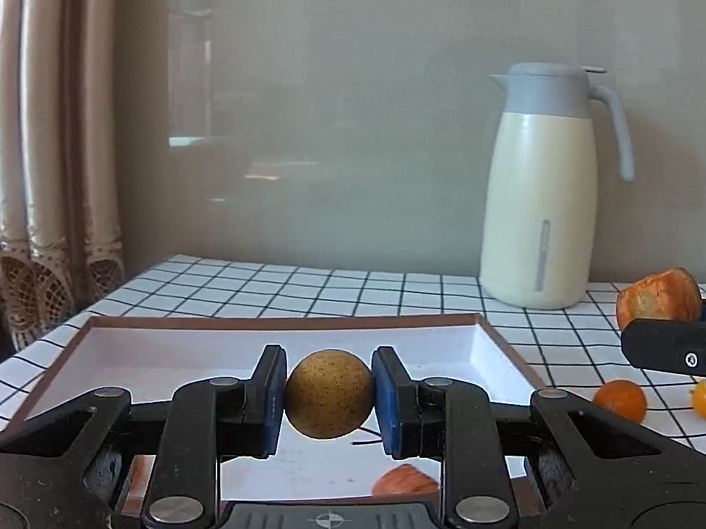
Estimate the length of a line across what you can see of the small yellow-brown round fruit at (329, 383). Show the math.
Physical span ≈ 2.3 cm
Endpoints: (329, 349), (329, 438)
Span in pixels = 438 - 349 = 89 px
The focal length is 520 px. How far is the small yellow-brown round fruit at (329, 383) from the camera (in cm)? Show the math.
Distance from the camera = focal length * physical span / span in pixels = 520 * 2.3 / 89 = 13.4 cm
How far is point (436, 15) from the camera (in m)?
0.64
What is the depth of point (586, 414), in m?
0.09
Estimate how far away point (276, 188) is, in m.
0.72
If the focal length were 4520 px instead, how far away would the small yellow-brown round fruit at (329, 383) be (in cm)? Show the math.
Distance from the camera = focal length * physical span / span in pixels = 4520 * 2.3 / 89 = 116.8 cm
